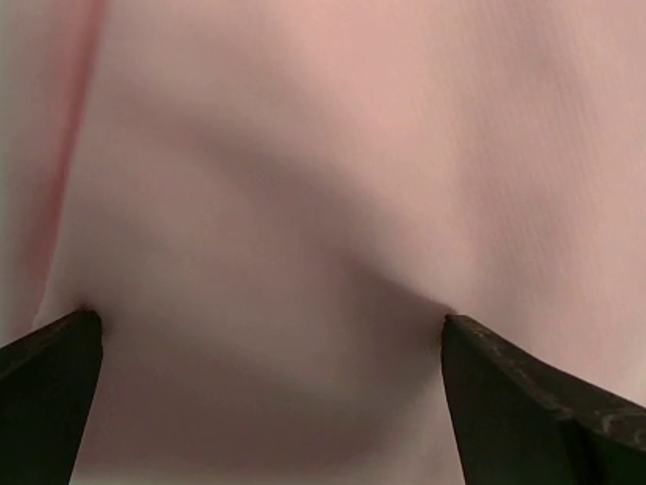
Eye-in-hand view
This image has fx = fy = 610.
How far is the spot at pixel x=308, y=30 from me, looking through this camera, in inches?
It's 5.3 in away.
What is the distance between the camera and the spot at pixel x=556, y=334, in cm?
That's 16.8 cm.
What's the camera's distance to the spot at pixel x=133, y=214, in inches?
About 5.4 in from the camera.
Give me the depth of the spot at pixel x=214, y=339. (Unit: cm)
That's 15.2 cm.
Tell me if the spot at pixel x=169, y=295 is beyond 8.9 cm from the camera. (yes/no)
yes
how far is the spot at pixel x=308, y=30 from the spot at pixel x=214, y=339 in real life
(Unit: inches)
It comes to 3.0 in.
